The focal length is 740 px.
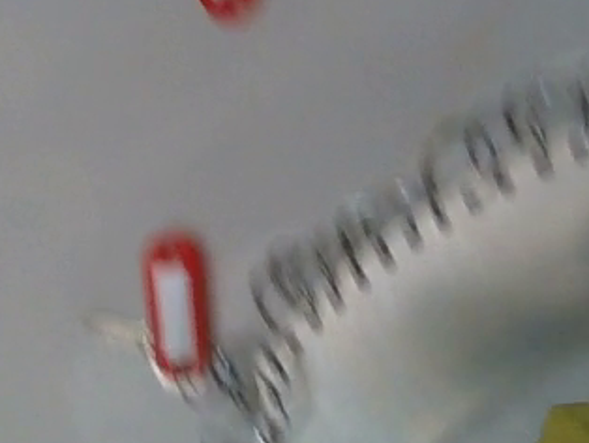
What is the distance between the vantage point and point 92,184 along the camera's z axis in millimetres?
269

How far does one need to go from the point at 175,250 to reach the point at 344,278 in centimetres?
6.1

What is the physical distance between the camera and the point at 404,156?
22.4 cm

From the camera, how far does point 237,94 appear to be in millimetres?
247

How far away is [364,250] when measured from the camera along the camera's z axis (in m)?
0.227

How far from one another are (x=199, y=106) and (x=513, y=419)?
135mm

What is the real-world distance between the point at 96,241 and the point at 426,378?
0.125m

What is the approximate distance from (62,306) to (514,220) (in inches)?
6.33

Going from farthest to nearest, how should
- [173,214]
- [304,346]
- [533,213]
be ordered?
[173,214], [304,346], [533,213]

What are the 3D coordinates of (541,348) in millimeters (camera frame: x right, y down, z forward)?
(64, 33, 207)

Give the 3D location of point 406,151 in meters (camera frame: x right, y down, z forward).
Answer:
(0.032, -0.021, 0.224)

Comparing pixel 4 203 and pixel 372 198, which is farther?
pixel 4 203

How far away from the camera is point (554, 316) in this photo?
206 millimetres

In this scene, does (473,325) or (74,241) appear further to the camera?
(74,241)

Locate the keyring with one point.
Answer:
(177,306)

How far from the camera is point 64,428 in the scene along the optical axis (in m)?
0.267

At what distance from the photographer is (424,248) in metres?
0.220

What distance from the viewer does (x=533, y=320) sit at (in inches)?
8.20
